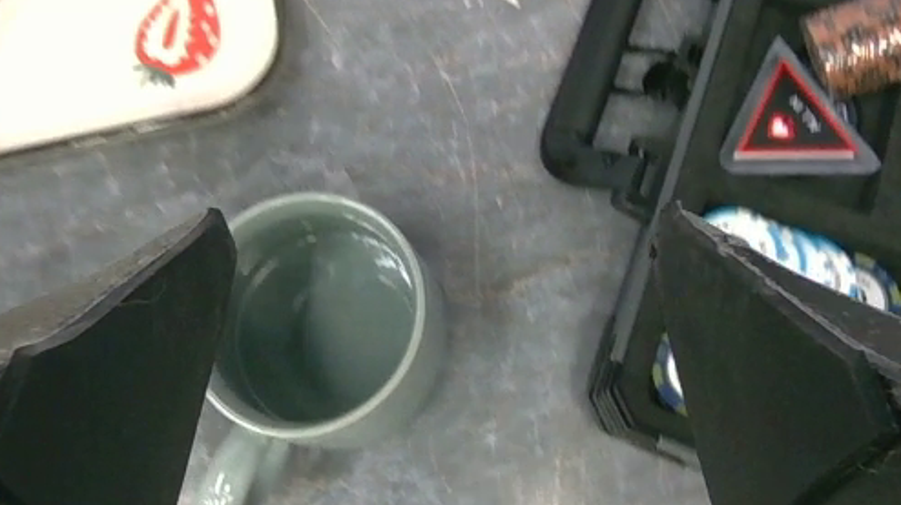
In gripper-forward terms, how far away is the grey-green mug at column 327, row 365 from the tips, in m? Format: JSON
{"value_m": 0.067}

Left or right: where is the grey-green mug at column 327, row 365 relative to the jaws? Format: JSON
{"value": "left"}

